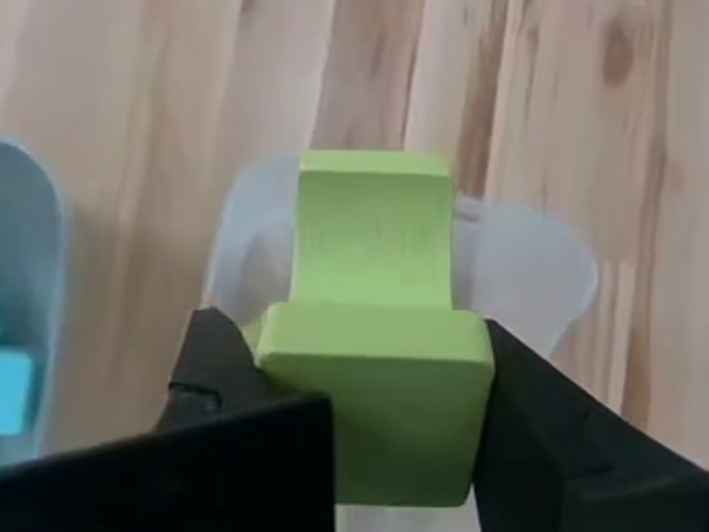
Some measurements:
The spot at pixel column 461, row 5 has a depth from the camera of 33.3 centimetres.
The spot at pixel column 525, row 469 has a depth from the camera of 7.2 centimetres.
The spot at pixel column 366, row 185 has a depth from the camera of 12.4 centimetres.
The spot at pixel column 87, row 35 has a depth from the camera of 29.7 centimetres.
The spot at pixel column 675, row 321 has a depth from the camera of 34.6 centimetres.
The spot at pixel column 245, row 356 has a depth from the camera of 8.7 centimetres.
